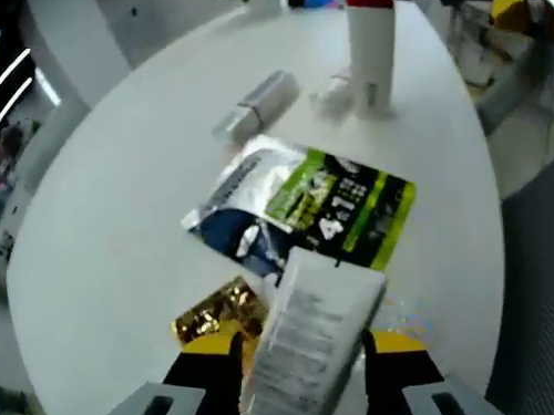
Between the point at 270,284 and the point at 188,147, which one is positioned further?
the point at 188,147

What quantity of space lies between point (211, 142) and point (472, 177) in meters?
0.27

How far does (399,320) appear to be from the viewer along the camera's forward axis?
0.12 metres

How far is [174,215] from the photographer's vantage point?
21.0cm

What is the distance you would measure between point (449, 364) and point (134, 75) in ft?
3.61

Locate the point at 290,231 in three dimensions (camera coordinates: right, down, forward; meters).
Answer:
(0.010, 0.017, 0.164)

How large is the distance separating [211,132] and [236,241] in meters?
0.16

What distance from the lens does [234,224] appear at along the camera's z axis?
7.07 inches

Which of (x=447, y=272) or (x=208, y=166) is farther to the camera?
(x=208, y=166)

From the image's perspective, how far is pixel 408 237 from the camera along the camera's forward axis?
0.14 m

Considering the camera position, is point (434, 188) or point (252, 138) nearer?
point (434, 188)

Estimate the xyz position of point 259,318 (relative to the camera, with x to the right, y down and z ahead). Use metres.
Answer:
(-0.011, 0.066, 0.131)

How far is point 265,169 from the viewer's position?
202 mm

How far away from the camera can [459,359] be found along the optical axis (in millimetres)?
90

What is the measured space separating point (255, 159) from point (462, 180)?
185mm

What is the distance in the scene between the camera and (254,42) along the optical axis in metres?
0.45

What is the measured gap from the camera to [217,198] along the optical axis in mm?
199

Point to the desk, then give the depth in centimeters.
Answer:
[127,193], 25.6 centimeters

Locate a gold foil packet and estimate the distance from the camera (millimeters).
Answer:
(215, 313), 130 millimeters

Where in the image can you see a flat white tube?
[305, 359]
